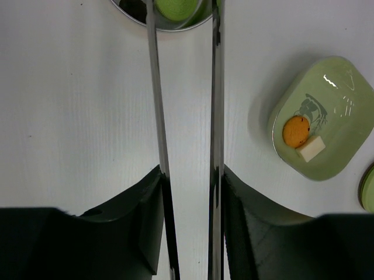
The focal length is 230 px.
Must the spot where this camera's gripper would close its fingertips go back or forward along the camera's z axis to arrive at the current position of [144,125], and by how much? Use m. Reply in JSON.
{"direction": "forward", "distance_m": 0.116}

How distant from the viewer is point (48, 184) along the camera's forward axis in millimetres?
253

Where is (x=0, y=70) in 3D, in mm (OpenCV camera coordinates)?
(-182, -67, 217)

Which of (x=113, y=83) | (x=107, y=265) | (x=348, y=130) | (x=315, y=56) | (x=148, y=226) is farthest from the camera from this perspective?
(x=348, y=130)

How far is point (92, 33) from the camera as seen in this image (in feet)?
0.749

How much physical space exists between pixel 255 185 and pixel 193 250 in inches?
5.09

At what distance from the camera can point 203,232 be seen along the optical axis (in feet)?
1.057

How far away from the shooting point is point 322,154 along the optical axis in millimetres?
327

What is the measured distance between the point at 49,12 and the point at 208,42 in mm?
162

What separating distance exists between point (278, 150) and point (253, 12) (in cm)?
17.6

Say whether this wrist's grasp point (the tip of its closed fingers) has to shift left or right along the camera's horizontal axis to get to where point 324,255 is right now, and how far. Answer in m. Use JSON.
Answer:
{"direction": "right", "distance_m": 0.019}

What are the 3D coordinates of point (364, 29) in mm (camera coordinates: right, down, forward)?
(239, -152, 310)

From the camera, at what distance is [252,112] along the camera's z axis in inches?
11.66

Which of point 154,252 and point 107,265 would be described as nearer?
point 107,265

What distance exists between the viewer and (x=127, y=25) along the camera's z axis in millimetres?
235

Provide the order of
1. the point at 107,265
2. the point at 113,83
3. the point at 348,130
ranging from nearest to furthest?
1. the point at 107,265
2. the point at 113,83
3. the point at 348,130

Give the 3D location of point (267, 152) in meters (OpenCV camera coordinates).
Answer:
(0.109, 0.017, 0.318)

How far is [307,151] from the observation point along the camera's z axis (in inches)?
12.35

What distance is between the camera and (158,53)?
0.250 metres

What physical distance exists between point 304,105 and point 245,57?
110 millimetres

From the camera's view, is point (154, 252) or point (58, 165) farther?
point (58, 165)

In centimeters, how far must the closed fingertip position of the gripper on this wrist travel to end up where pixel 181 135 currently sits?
13.3

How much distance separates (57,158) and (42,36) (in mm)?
125

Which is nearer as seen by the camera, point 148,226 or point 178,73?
point 148,226

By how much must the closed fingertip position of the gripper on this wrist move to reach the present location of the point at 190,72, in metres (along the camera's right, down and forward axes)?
(0.000, -0.098, 0.115)

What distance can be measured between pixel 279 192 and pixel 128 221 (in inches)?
12.67

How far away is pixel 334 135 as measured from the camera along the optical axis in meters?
0.328
